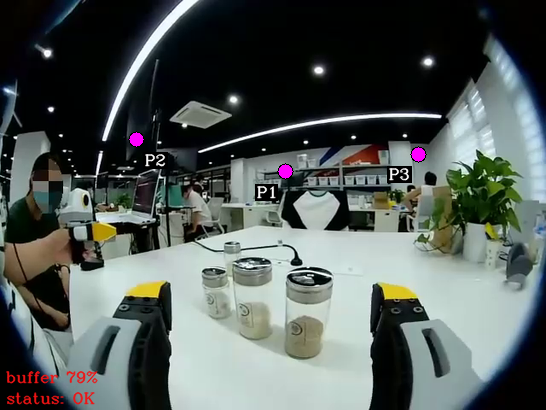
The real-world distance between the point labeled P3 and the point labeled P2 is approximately 19.2 ft.
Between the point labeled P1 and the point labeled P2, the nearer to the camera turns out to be the point labeled P2.
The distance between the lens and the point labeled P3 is 12.1 ft.
